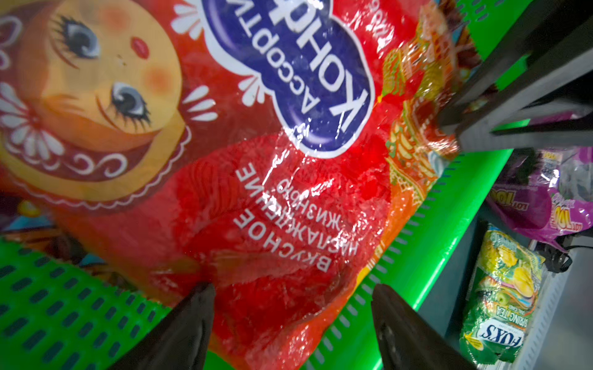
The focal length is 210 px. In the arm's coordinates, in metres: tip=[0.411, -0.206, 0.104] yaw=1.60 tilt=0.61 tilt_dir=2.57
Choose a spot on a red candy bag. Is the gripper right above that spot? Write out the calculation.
Red candy bag: at (223, 137)
Where the gripper would land: (292, 294)
Gap right in the picture ≈ -0.032 m
Gap up in the picture ≈ 0.065 m
Picture right, in the arm's axes = (cos(yaw), sin(yaw)) = (cos(1.60), sin(1.60)) = (-0.029, 1.000)
Picture up, in the arm's axes = (-sin(yaw), cos(yaw)) = (-1.000, -0.029)
Move = gap right × picture right + gap up × picture up = -0.032 × (-0.029, 1.000) + 0.065 × (-1.000, -0.029) = (-0.064, -0.034) m
New position = tip + move = (0.411, -0.206) + (-0.064, -0.034) = (0.347, -0.240) m
Distance to move = √((-0.064)² + (-0.034)²) = 0.072 m
Lined up (within 0.02 m)? 0.072 ≥ 0.02, so no
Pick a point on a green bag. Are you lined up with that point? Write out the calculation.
Green bag: at (509, 267)
Where the gripper would land: (292, 294)
Gap right in the picture ≈ 0.327 m
Gap up in the picture ≈ -0.054 m (measured parallel to the ground, though from here the point appears above the landing spot)
Picture right, in the arm's axes = (cos(yaw), sin(yaw)) = (cos(1.60), sin(1.60)) = (-0.029, 1.000)
Picture up, in the arm's axes = (-sin(yaw), cos(yaw)) = (-1.000, -0.029)
Move = gap right × picture right + gap up × picture up = 0.327 × (-0.029, 1.000) + (-0.054) × (-1.000, -0.029) = (0.045, 0.329) m
New position = tip + move = (0.411, -0.206) + (0.045, 0.329) = (0.456, 0.123) m
Distance to move = √(0.045² + 0.329²) = 0.332 m
Lined up (within 0.02 m)? 0.332 ≥ 0.02, so no
